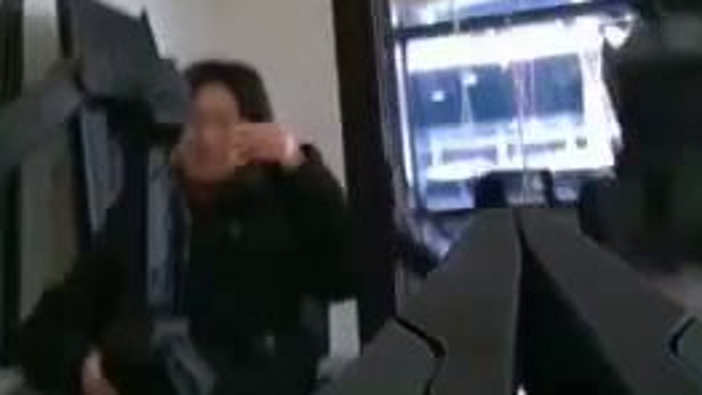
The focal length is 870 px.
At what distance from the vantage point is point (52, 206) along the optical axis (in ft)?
9.057

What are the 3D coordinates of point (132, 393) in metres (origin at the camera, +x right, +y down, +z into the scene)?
(-0.211, 0.189, 0.909)

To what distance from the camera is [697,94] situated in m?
0.338

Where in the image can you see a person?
(228,276)

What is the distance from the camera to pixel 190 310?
941mm

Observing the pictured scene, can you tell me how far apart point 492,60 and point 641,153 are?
308.8 centimetres

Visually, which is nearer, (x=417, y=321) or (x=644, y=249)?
(x=417, y=321)

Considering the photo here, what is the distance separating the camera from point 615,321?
7.4 centimetres

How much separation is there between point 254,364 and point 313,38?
2.448 metres

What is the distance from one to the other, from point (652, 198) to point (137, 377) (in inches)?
26.25

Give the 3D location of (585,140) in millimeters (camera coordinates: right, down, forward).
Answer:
(901, -219, 3248)

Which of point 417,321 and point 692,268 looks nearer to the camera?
point 417,321

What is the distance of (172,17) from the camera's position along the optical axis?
329.4 cm

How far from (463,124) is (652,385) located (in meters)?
3.437

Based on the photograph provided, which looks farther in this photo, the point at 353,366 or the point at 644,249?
the point at 644,249

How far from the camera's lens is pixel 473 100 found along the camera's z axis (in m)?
3.426

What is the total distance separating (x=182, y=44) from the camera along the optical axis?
334.9 cm

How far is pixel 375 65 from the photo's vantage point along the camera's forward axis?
0.774 m
